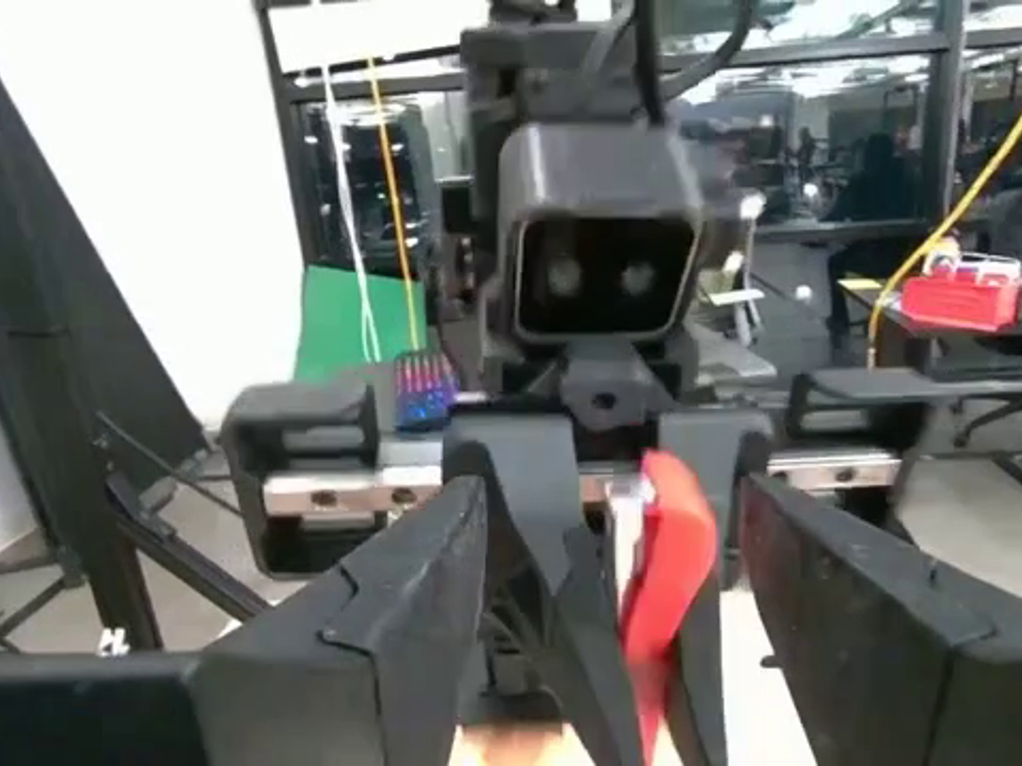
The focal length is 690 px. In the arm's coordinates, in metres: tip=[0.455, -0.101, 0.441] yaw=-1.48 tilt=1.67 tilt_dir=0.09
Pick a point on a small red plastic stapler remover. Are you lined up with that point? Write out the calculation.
Small red plastic stapler remover: pixel (680, 539)
Where the gripper would land, going straight down: (629, 713)
Gap right in the picture: about 0.011 m
Gap up in the picture: about 0.011 m
Picture right, in the arm's axes = (cos(yaw), sin(yaw)) = (cos(-1.48), sin(-1.48)) = (0.091, -0.996)
Picture up, in the arm's axes = (-sin(yaw), cos(yaw)) = (0.996, 0.091)
Move = gap right * picture right + gap up * picture up = 0.011 * (0.091, -0.996) + 0.011 * (0.996, 0.091) = (0.012, -0.010) m
New position = tip + move = (0.455, -0.101) + (0.012, -0.010) = (0.467, -0.111) m
Distance to move = sqrt(0.012^2 + (-0.010)^2) = 0.016 m
Lined up (within 0.02 m)? 0.016 < 0.02, so yes
